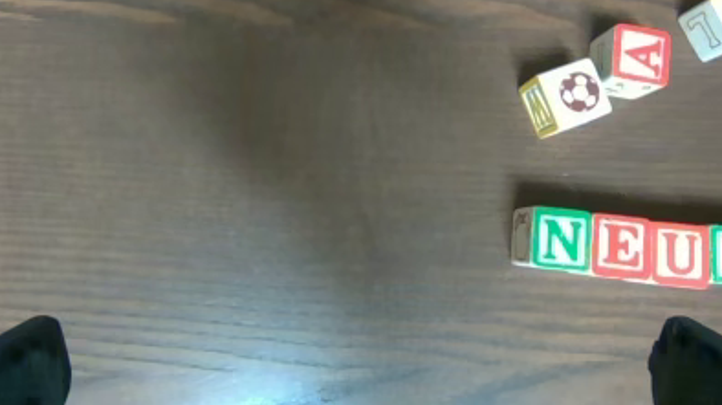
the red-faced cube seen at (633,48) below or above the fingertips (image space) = above
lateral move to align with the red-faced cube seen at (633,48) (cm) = right: 14.4
